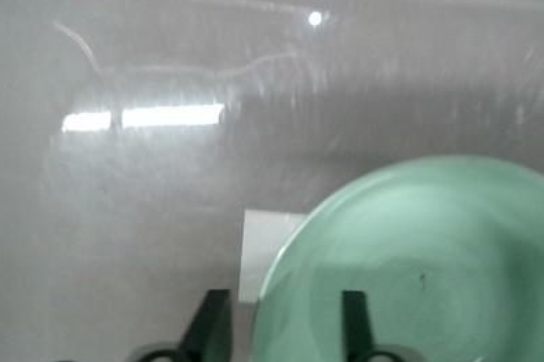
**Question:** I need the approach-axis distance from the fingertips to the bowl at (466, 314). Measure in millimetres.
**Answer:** About 40 millimetres

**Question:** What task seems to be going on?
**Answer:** The gripper seems to be working at or reaching over the green dish.

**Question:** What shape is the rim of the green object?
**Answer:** Round

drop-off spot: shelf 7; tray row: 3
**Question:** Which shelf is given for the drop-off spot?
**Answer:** Shelf 7

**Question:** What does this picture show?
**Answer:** A pale green round dish sits on a shiny grey surface next to a flat white piece, with dark gripper fingers at the bottom edge.

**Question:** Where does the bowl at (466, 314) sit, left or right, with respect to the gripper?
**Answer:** Right

